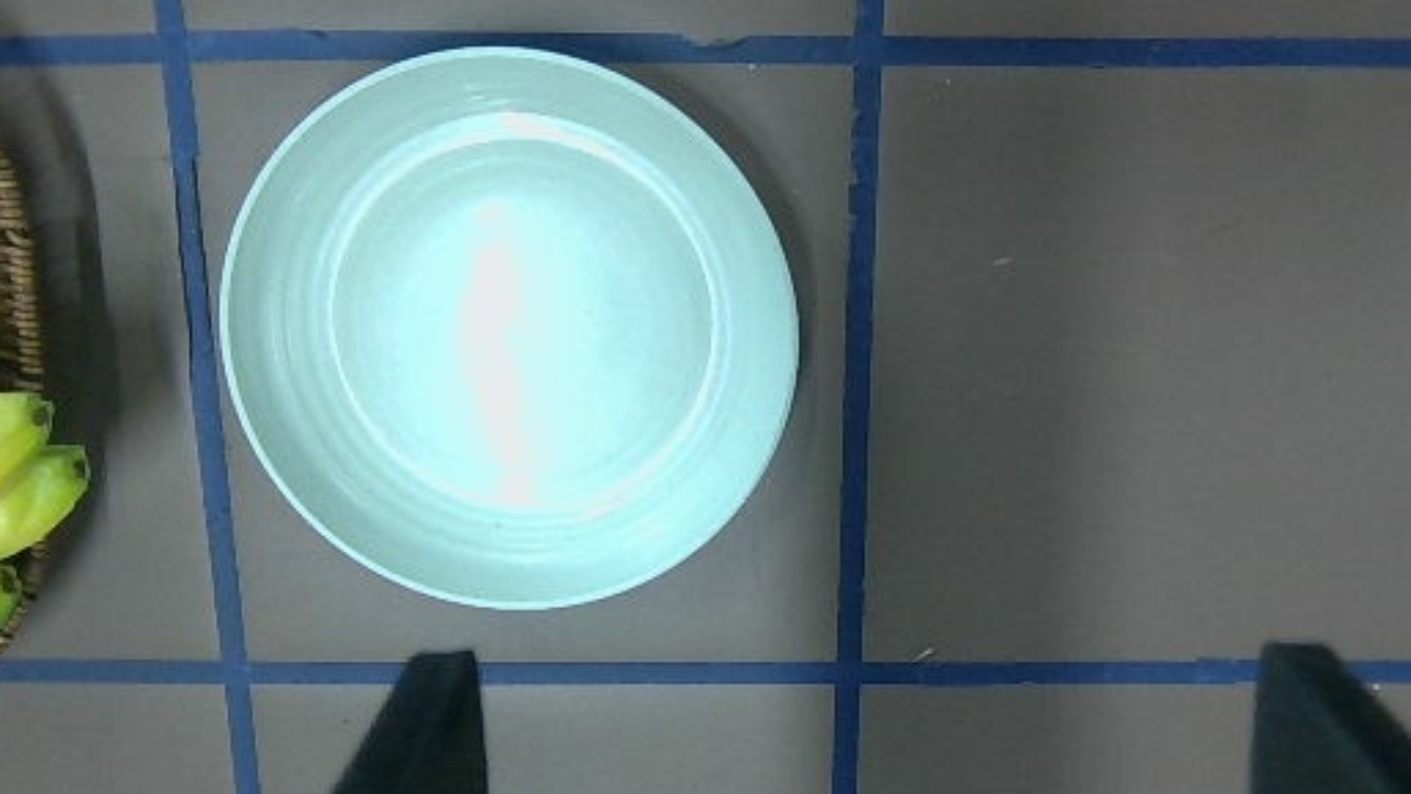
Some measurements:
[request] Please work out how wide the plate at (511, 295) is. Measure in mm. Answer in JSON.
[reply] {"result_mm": 198}
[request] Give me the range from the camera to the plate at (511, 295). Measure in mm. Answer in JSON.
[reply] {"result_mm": 458}
